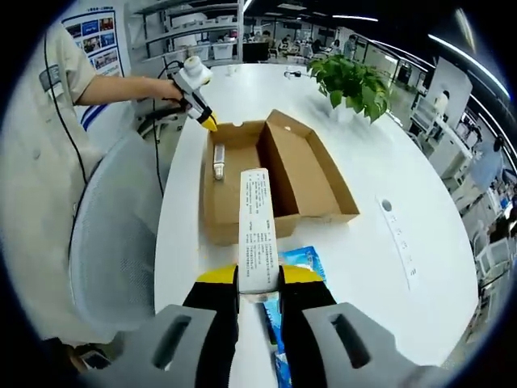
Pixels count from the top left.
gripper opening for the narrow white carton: 1 inch
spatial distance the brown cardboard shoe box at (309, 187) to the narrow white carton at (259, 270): 10 inches
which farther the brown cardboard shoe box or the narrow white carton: the brown cardboard shoe box
